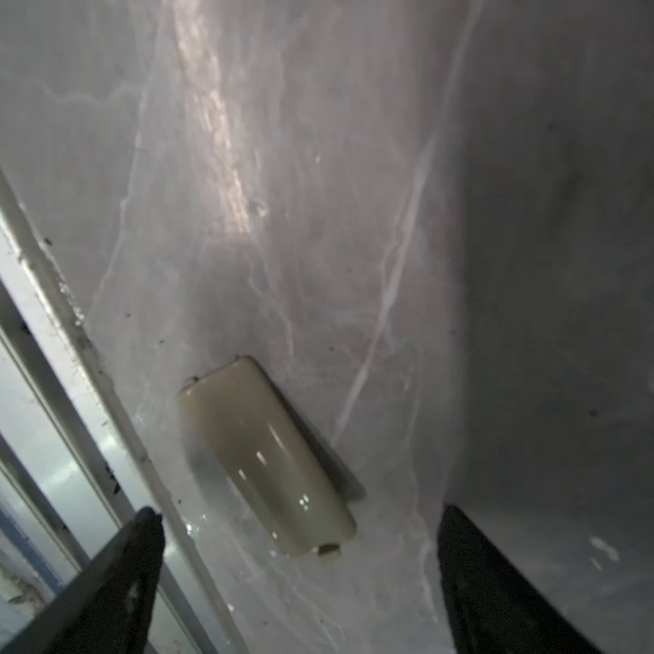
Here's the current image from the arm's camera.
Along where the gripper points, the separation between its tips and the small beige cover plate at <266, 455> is 0.3 inches.
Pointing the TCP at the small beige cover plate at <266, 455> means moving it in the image up.
